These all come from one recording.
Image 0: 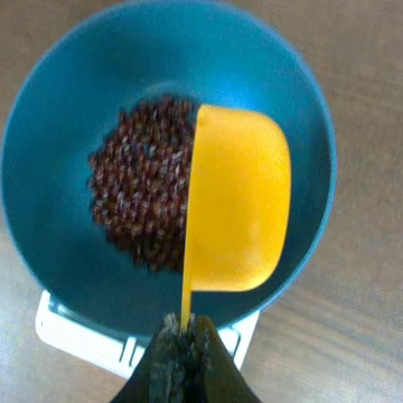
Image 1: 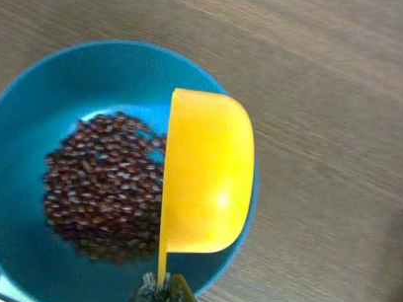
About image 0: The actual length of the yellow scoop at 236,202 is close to 53 mm.
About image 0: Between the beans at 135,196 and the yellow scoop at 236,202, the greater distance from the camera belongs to the beans.
